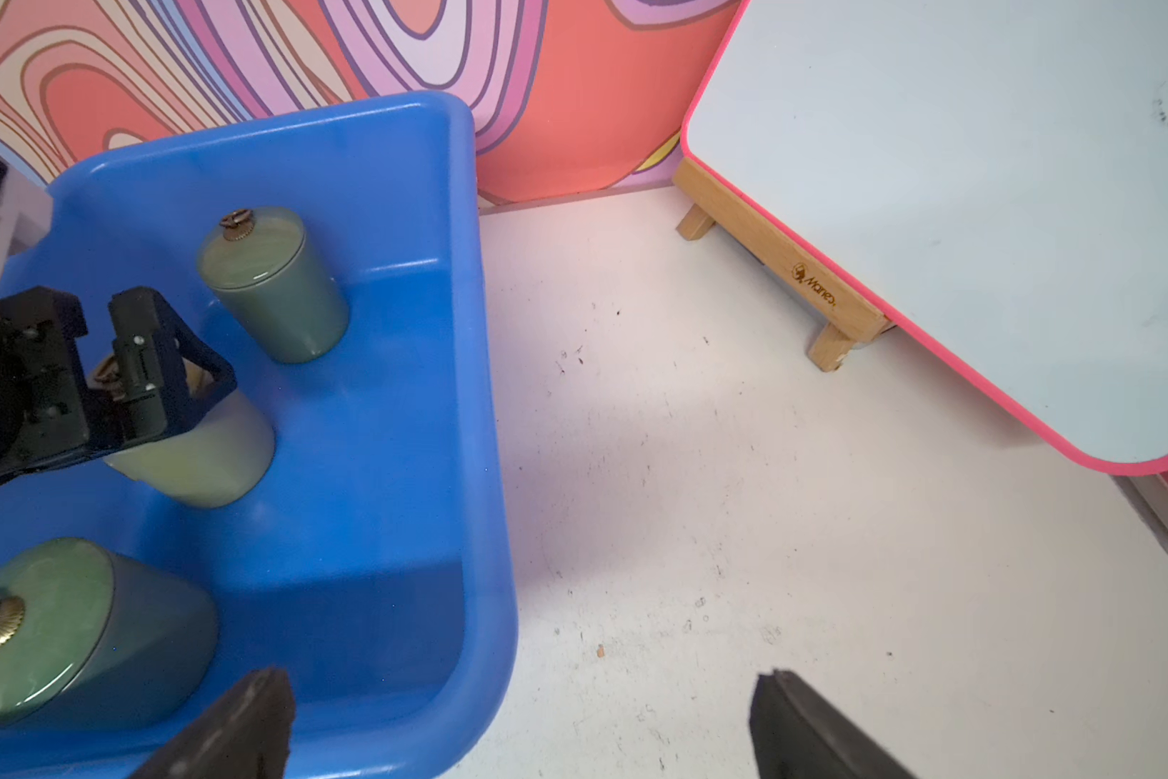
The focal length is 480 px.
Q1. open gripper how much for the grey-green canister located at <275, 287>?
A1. 77 mm

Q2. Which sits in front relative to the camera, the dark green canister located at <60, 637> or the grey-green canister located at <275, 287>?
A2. the dark green canister

